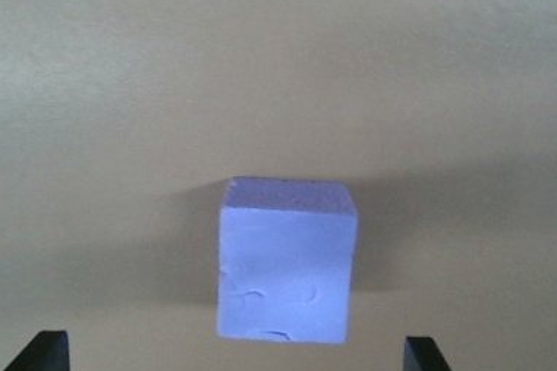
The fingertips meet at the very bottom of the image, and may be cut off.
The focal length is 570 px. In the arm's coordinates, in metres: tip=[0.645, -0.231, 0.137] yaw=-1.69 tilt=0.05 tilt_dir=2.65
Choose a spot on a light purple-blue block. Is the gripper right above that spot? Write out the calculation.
Light purple-blue block: pixel (286, 230)
Spot straight below the gripper: (252, 267)
Gap right in the image ≈ 0.015 m
Gap up in the image ≈ 0.017 m
Image right, in the arm's axes = (cos(yaw), sin(yaw)) = (cos(-1.69), sin(-1.69)) = (-0.119, -0.993)
Image up, in the arm's axes = (-sin(yaw), cos(yaw)) = (0.993, -0.119)
Move = gap right × image right + gap up × image up = 0.015 × (-0.119, -0.993) + 0.017 × (0.993, -0.119) = (0.015, -0.017) m
Target = tip + move = (0.645, -0.231) + (0.015, -0.017) = (0.660, -0.248) m
Distance to move = √(0.015² + (-0.017)²) = 0.023 m
Lined up (within 0.02 m)? 0.023 ≥ 0.02, so no
